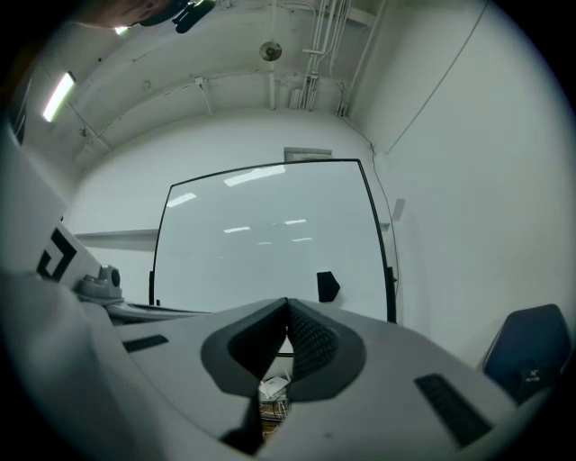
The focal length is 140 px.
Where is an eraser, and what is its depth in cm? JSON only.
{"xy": [328, 287], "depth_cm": 45.8}
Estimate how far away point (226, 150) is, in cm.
108.3
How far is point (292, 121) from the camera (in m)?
1.299
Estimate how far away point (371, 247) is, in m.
0.520
